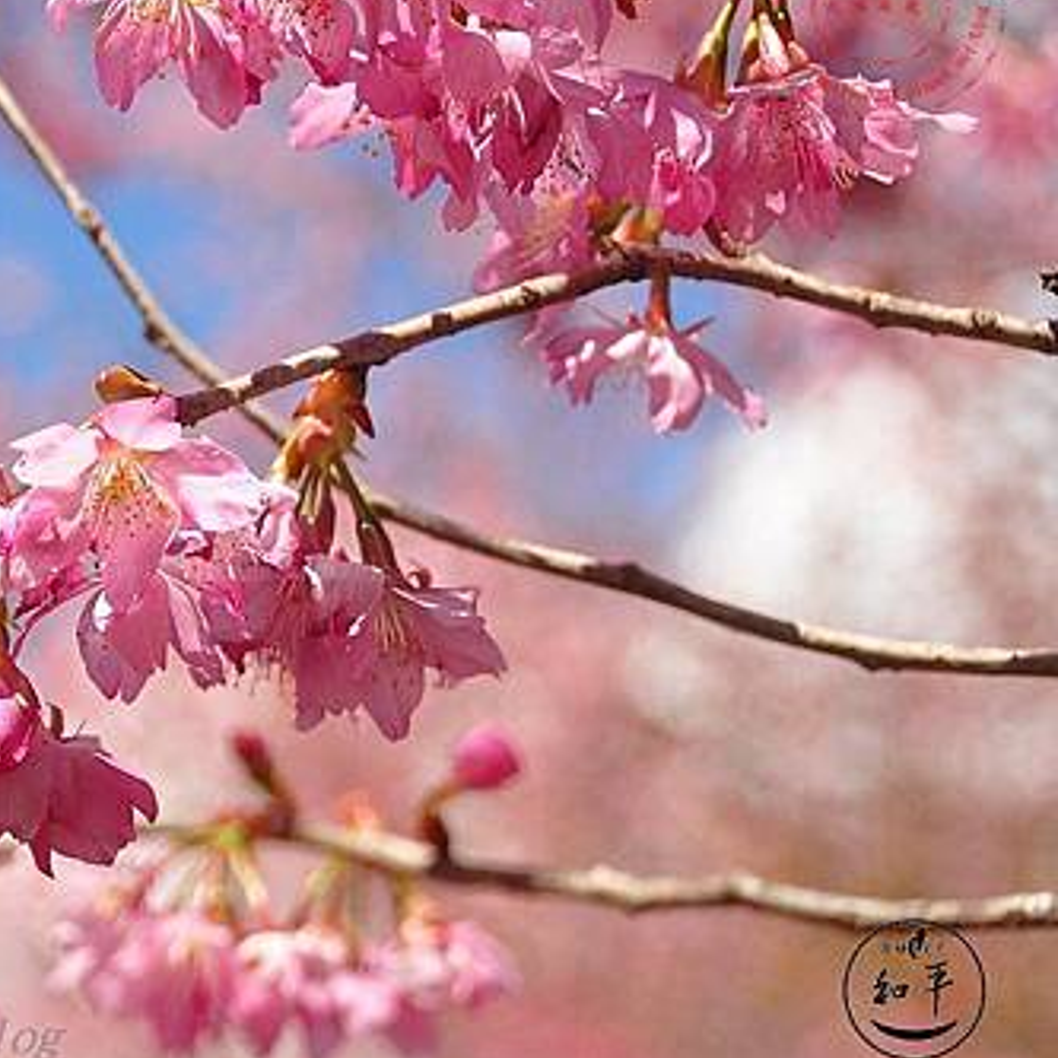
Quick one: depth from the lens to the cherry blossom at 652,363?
451 mm

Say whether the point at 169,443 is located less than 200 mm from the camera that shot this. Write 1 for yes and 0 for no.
0

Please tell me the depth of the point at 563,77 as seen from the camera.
378 mm

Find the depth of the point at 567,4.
374 mm

